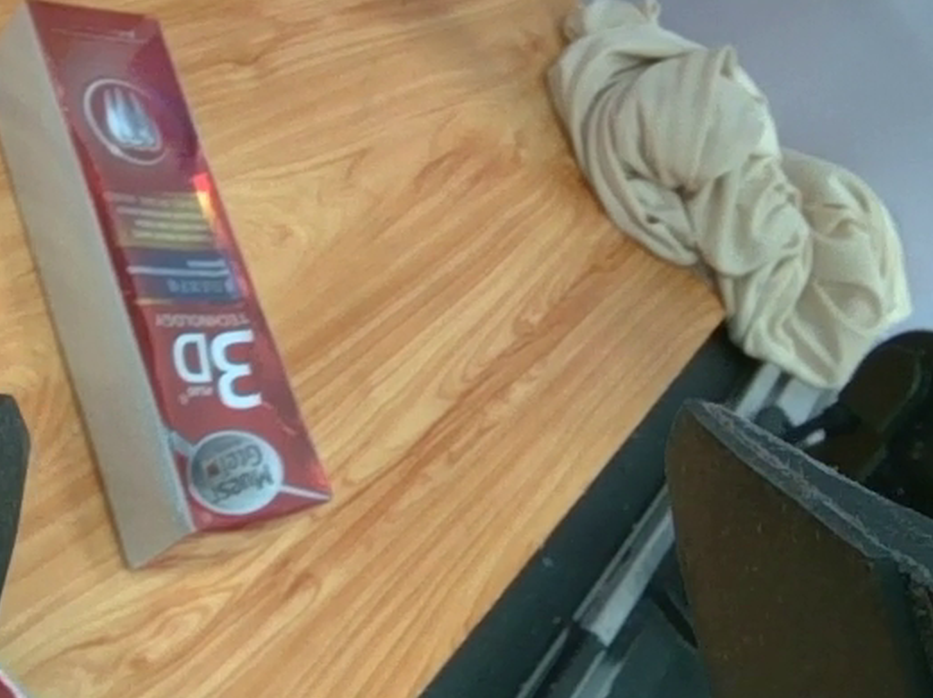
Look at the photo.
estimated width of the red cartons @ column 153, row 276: 0.066m
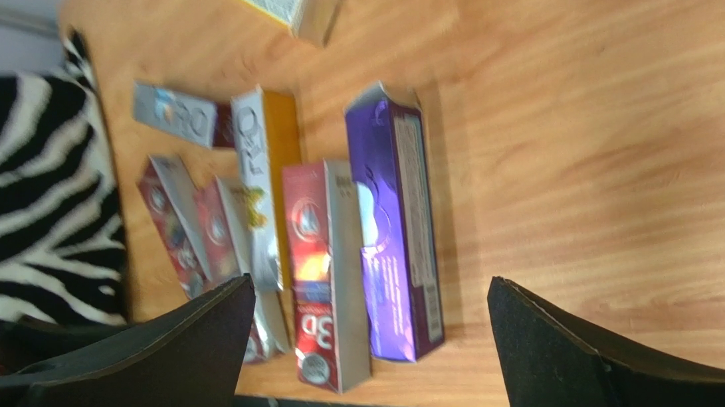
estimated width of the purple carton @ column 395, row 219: 0.052m
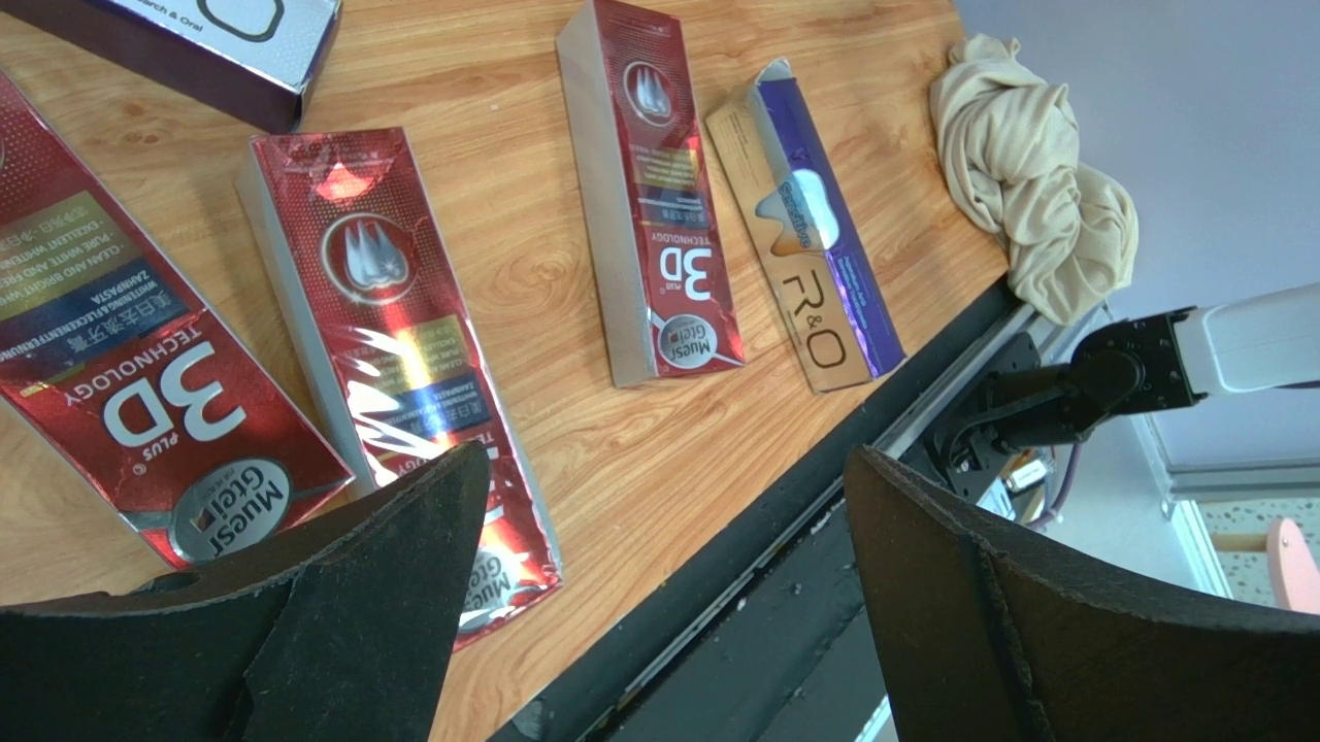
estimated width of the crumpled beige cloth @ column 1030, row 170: 0.109m
